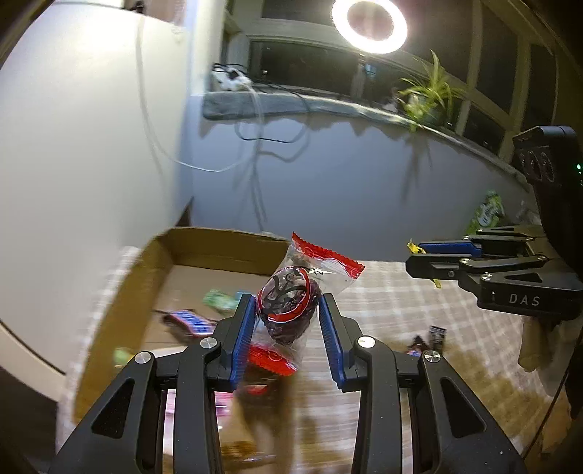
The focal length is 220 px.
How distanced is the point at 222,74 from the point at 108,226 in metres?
0.580

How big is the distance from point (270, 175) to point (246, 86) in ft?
0.911

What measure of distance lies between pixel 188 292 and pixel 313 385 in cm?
17.6

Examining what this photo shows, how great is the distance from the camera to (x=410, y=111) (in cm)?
49.0

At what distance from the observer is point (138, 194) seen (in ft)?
1.142

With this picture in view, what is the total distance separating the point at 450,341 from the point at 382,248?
2.104 feet

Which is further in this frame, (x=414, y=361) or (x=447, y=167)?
(x=447, y=167)

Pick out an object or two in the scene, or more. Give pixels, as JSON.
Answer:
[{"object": "clear red-ended packet", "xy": [292, 299]}]

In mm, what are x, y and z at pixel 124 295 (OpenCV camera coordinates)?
(-164, 54, 177)

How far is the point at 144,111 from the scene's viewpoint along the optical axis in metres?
0.299

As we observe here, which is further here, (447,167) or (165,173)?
(447,167)

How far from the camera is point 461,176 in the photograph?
0.633 m

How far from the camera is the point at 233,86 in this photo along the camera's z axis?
527 millimetres

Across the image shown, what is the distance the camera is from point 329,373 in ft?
0.653

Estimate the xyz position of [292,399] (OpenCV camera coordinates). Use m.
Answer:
(0.004, 0.149, 0.175)

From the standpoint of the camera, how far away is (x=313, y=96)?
1.662 feet

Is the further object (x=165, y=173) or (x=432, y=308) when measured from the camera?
(x=165, y=173)

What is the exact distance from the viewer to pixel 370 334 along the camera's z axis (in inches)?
9.32
